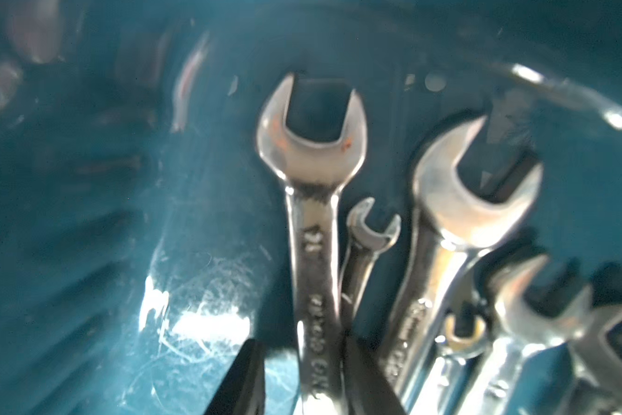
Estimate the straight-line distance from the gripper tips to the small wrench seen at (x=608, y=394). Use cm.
9.0

